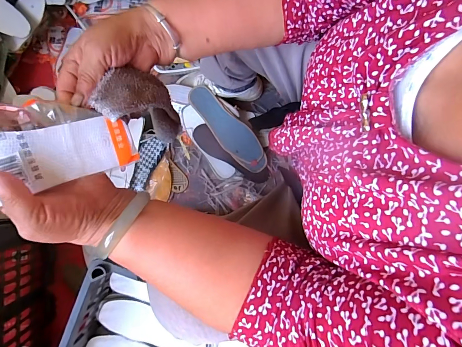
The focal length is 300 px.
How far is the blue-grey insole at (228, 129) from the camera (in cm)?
79.7
